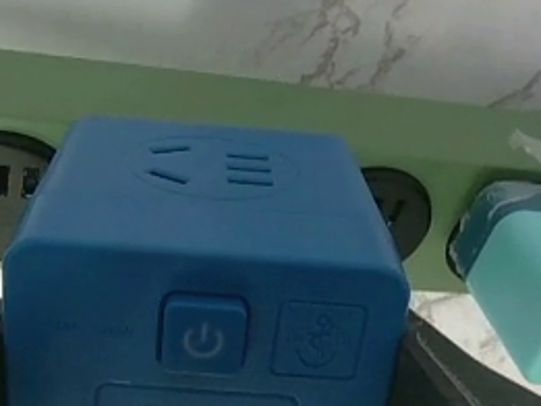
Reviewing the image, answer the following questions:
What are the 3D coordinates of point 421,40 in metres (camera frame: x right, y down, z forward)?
(0.043, -0.047, 0.236)

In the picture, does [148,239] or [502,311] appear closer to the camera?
[148,239]

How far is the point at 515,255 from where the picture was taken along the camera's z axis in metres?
0.196

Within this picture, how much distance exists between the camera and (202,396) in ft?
0.390

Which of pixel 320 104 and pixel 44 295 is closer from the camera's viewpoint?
pixel 44 295

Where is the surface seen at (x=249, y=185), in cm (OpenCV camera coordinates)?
(-0.4, -0.3, 13.5)

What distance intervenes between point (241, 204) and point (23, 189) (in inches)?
2.77

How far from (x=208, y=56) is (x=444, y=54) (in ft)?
0.225

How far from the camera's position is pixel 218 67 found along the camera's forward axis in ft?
0.766

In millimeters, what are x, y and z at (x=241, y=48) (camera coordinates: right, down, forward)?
(-9, -44, 231)

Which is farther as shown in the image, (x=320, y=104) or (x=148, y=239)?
(x=320, y=104)

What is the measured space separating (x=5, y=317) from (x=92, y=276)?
0.58 inches

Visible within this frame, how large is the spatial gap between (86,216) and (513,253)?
11.6cm

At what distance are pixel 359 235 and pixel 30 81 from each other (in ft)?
0.310

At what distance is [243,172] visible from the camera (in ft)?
0.463

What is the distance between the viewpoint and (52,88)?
0.595ft

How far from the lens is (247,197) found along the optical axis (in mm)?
131

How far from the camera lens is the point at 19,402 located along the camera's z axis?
4.63 inches

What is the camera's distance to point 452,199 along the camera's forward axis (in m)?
0.215

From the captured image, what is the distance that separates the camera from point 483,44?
0.239 metres

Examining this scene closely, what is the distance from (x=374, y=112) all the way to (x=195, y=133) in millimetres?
72
